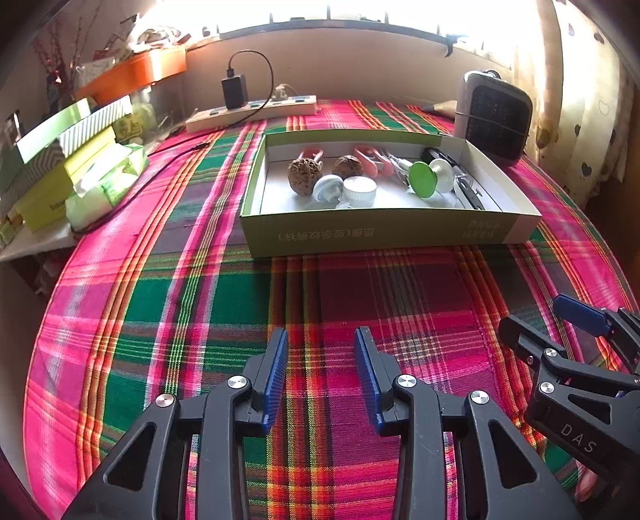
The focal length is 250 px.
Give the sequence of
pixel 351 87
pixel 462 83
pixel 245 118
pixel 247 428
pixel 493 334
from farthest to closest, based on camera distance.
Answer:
pixel 351 87
pixel 245 118
pixel 462 83
pixel 493 334
pixel 247 428

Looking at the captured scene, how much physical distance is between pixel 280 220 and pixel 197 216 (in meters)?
0.11

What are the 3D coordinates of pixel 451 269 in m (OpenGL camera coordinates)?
(0.092, 0.002, -0.155)

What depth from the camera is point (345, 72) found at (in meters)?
0.45

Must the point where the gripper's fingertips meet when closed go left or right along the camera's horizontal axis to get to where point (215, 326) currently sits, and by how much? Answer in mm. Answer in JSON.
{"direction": "left", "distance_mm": 61}

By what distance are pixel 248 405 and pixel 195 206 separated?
200mm

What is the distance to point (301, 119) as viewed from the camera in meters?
0.35

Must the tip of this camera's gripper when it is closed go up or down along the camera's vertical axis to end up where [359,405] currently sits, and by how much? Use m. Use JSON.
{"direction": "down", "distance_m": 0.030}

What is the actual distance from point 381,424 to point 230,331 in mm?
99

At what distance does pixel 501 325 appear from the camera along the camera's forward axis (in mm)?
120

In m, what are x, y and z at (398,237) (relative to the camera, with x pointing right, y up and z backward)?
(0.052, 0.023, -0.155)

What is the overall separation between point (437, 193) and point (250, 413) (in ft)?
0.76

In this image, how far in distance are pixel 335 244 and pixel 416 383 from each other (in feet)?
0.33

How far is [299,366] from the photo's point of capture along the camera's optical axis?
0.392 feet

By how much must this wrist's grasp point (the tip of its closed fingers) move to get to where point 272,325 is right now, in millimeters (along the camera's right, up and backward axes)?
(-26, 5, -4)

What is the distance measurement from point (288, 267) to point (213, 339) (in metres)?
0.07

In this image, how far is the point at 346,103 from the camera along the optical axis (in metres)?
0.44

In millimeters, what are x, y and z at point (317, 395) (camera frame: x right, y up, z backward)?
(-1, -60, -110)

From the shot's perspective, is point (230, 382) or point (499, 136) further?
point (499, 136)

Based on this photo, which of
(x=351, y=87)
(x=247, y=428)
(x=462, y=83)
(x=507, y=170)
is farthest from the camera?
(x=351, y=87)

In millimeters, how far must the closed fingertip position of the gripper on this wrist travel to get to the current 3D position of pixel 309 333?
6

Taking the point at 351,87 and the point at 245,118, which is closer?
the point at 245,118

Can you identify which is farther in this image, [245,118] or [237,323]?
[245,118]

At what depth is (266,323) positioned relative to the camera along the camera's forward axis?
13.5 cm

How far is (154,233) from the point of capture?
0.19 metres

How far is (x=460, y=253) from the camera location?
0.16 m

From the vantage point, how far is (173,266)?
0.536 ft
